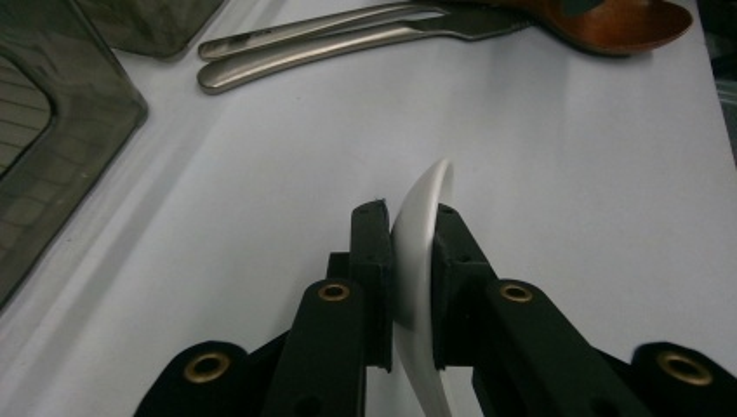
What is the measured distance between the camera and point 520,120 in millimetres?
173

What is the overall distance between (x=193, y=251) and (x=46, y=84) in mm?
72

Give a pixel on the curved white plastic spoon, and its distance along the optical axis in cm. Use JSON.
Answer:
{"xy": [423, 252], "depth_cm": 7.5}

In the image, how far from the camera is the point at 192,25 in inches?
7.47

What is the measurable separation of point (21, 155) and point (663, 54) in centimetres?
28.2

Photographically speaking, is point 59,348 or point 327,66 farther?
point 327,66

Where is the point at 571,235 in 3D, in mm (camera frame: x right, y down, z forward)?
(79, 10, 146)

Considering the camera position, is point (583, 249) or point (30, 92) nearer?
point (30, 92)

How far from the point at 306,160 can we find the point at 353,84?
1.93 inches

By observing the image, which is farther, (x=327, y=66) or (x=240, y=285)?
(x=327, y=66)

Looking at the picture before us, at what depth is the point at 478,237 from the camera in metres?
0.15

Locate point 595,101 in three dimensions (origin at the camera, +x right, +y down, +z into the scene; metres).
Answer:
(0.108, -0.051, 0.179)

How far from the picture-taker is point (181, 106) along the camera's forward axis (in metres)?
0.17

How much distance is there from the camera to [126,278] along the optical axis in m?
0.14

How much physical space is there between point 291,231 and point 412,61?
10.8 cm

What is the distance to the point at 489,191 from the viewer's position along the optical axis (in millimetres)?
155

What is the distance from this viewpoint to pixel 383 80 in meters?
0.18

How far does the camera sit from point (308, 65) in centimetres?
18.8
